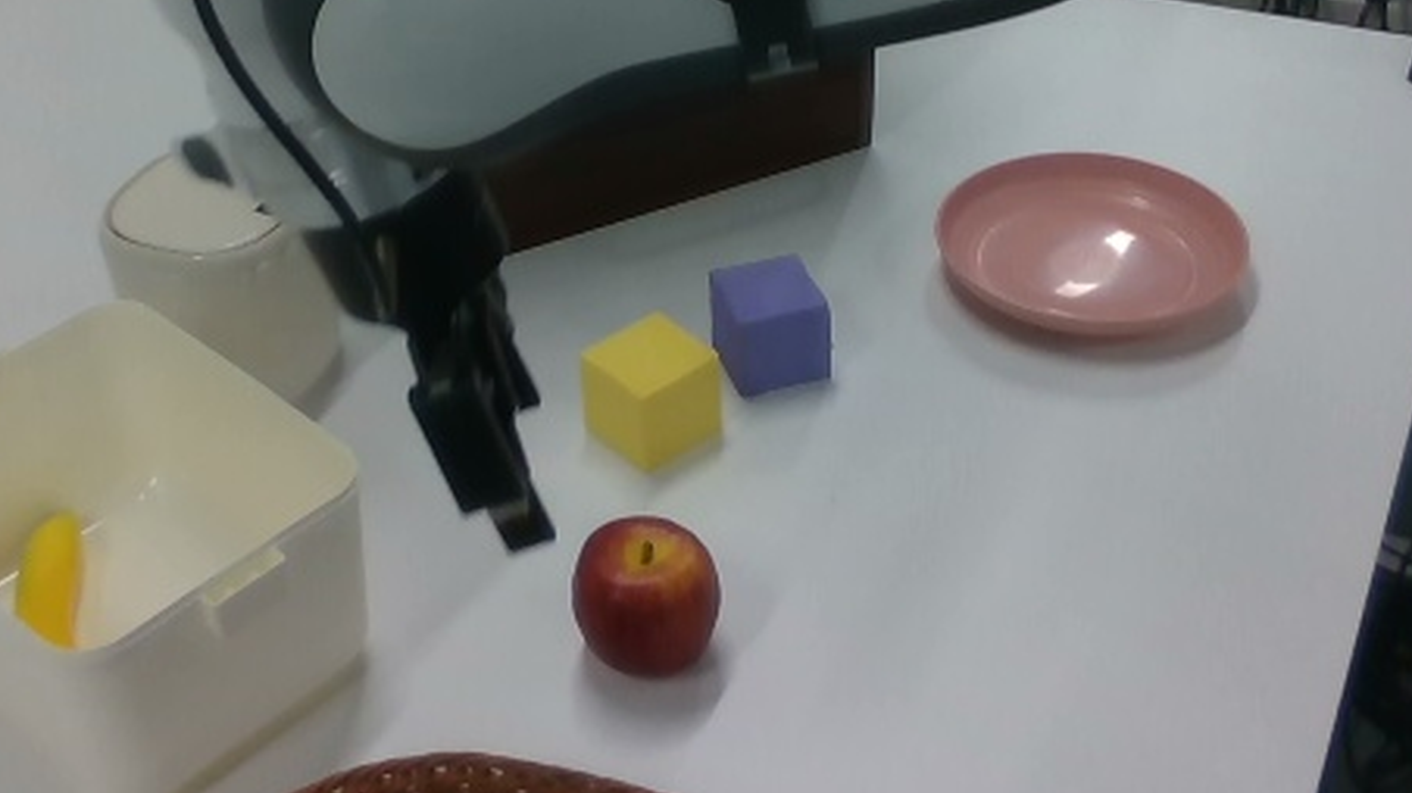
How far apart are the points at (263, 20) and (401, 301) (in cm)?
13.1
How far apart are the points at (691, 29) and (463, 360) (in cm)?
22.8
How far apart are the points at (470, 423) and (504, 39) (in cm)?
21.6
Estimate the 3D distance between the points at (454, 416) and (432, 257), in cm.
6.0
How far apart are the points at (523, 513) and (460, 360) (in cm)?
7.1
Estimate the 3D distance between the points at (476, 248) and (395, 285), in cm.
3.4
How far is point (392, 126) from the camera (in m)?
0.560
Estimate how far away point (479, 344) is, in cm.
75.1
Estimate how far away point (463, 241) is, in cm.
71.9
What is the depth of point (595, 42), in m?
0.547
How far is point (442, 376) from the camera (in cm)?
71.9
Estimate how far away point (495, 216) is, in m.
0.738
